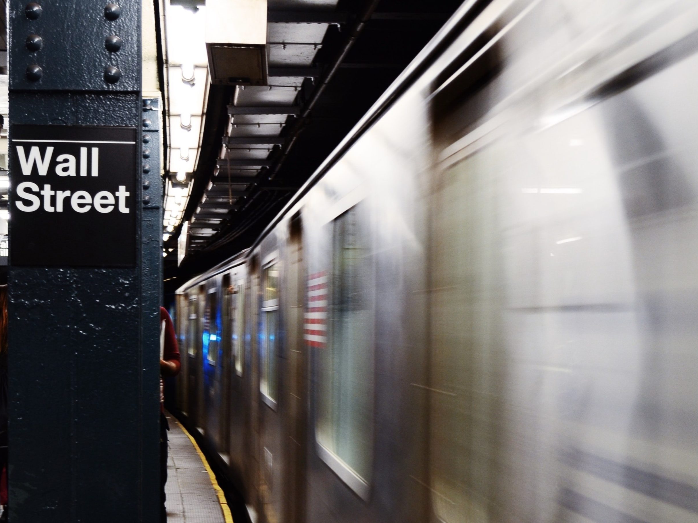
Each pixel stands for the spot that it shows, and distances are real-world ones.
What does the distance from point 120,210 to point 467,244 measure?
908 millimetres

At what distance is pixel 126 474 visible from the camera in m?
2.10

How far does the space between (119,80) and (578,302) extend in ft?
4.59

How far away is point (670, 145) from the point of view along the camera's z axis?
1.18 m

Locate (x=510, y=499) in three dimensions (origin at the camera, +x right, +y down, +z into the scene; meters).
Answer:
(0.33, 0.48, 1.60)

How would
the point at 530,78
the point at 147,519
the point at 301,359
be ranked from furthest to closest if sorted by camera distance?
1. the point at 301,359
2. the point at 147,519
3. the point at 530,78

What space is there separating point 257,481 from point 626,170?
5847mm

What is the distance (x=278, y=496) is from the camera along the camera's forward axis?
205 inches

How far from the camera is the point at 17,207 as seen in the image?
6.70ft

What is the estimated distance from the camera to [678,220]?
115cm

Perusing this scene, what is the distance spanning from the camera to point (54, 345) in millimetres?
2073

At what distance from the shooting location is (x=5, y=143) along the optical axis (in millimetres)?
9521

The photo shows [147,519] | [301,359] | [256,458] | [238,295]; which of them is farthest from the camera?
[238,295]

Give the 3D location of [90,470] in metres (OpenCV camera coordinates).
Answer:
(-0.68, 0.55, 2.08)

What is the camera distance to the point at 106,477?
2.09 meters

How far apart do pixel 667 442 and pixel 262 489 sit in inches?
212

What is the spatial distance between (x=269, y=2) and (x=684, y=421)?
4.60 meters

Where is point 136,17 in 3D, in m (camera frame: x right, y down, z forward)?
(-0.57, -0.66, 2.14)

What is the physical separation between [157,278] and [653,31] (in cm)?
400

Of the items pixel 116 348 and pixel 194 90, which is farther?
pixel 194 90

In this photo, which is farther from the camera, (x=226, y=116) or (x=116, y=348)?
(x=226, y=116)

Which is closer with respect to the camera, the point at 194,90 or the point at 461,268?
the point at 461,268

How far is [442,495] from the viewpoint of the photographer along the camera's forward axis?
2.03 metres
